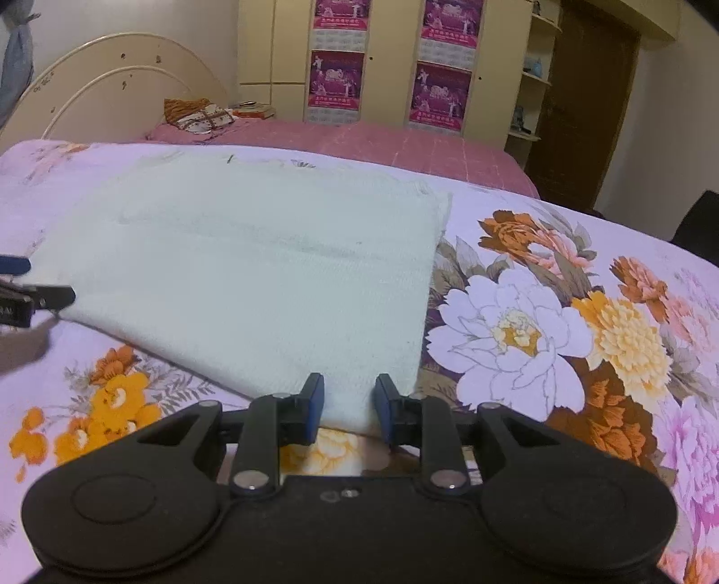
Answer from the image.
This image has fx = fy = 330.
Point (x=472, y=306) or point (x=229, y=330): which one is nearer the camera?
Point (x=229, y=330)
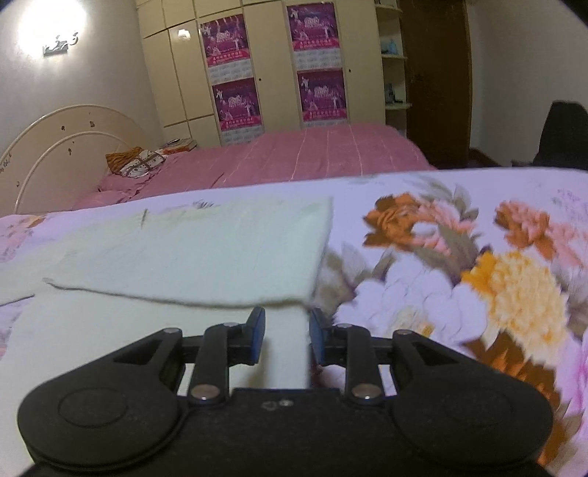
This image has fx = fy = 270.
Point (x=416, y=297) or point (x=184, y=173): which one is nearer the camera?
Point (x=416, y=297)
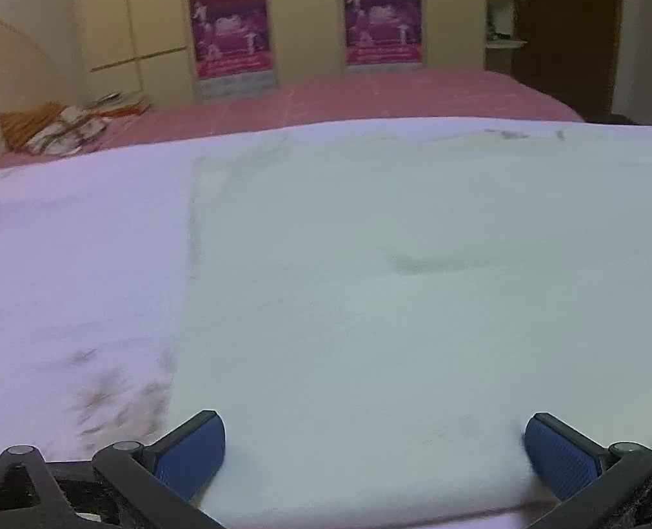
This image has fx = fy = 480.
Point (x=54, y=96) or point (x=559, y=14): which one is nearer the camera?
Point (x=54, y=96)
